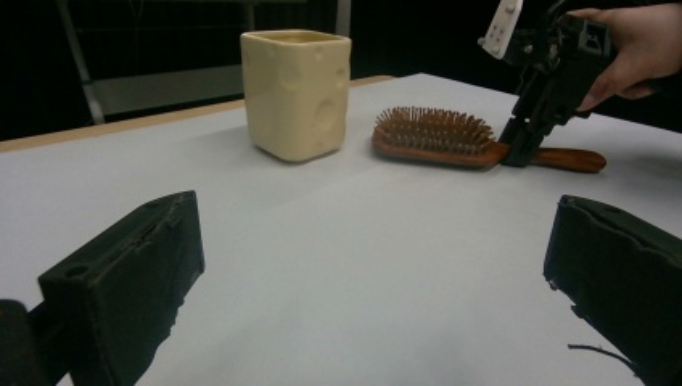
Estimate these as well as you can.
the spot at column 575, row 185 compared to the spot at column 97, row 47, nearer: spot at column 575, row 185
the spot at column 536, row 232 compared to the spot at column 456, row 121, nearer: spot at column 536, row 232
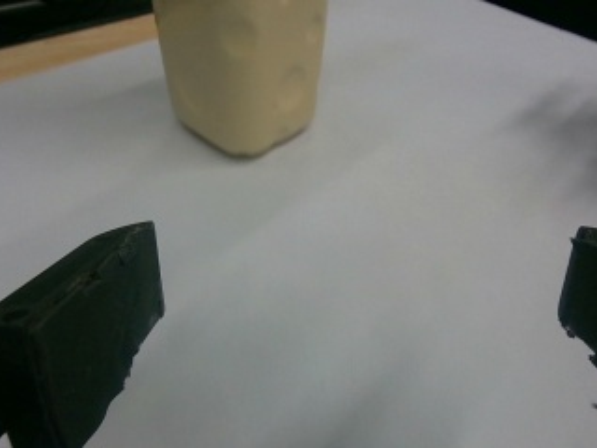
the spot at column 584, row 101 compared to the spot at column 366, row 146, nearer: spot at column 366, row 146
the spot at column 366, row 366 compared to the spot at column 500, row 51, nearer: spot at column 366, row 366
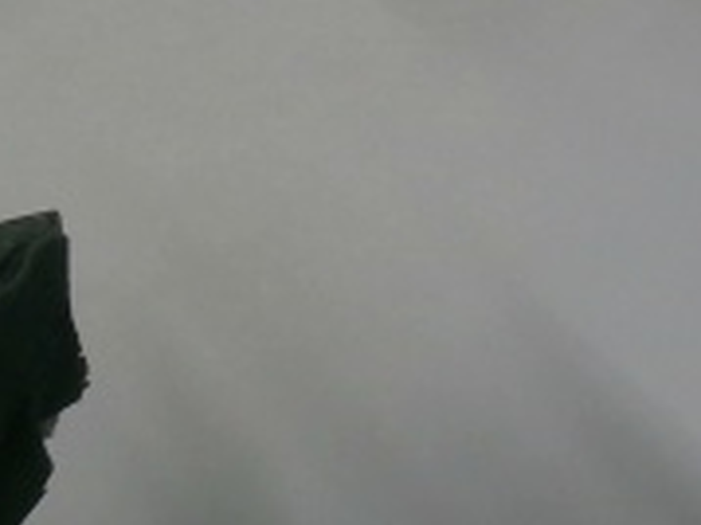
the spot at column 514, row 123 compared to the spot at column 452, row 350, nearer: spot at column 452, row 350
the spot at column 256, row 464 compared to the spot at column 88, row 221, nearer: spot at column 256, row 464
